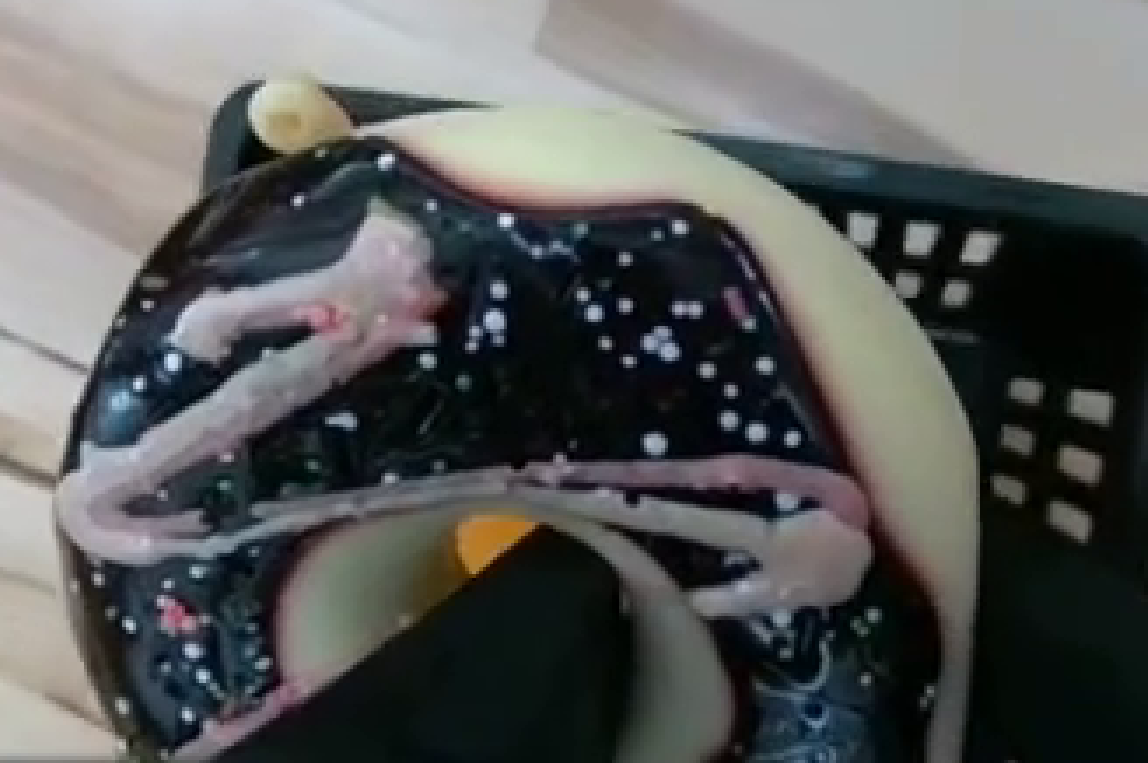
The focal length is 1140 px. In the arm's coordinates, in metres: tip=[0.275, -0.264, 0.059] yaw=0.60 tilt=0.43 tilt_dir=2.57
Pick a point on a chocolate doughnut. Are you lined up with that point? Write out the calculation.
Chocolate doughnut: pixel (516, 460)
Going straight down, the gripper lands at: (783, 540)
Offset right in the image ≈ -0.018 m
Offset up in the image ≈ 0.010 m
Image right, in the arm's axes = (cos(yaw), sin(yaw)) = (cos(0.60), sin(0.60)) = (0.825, 0.565)
Image up, in the arm's axes = (-sin(yaw), cos(yaw)) = (-0.565, 0.825)
Move = offset right × image right + offset up × image up = -0.018 × (0.825, 0.565) + 0.010 × (-0.565, 0.825) = (-0.020, -0.002) m
New position = tip + move = (0.275, -0.264) + (-0.020, -0.002) = (0.255, -0.266) m
Distance to move = √((-0.020)² + (-0.002)²) = 0.02010 m
Lined up (within 0.02 m)? 0.02010 ≥ 0.02, so no
